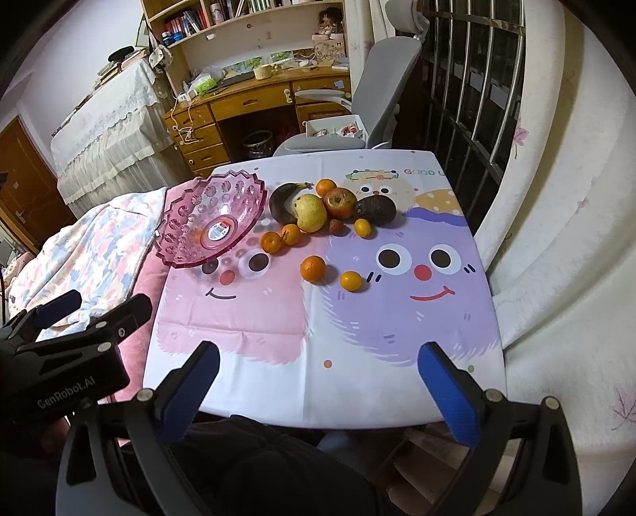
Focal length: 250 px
the spot at (139, 236) depth (from camera) = 75.4 centimetres
the spot at (199, 101) distance from lens = 103.6 centimetres
estimated 3D distance, the spot at (165, 320) to the spot at (275, 143) = 158.2 centimetres
dist the spot at (380, 167) to the spot at (139, 236) = 89.0 centimetres
more remote of the spot at (380, 167) and the spot at (275, 143) = the spot at (275, 143)
the spot at (458, 135) depth value = 60.0 centimetres
